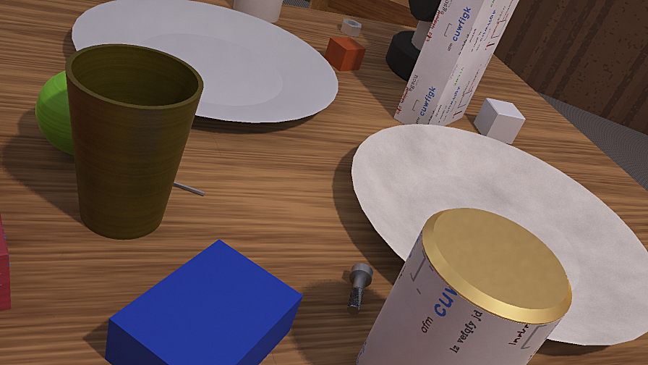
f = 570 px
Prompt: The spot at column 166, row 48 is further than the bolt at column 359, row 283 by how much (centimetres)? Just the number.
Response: 20.6

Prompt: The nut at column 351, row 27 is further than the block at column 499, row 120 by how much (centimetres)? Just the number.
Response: 15.1

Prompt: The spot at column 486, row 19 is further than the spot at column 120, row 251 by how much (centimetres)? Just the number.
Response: 19.1

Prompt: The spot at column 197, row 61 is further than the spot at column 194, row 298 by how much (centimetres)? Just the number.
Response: 27.7

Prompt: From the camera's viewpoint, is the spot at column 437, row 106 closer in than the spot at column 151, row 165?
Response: No.

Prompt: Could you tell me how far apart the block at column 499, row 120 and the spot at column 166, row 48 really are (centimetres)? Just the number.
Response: 35.7

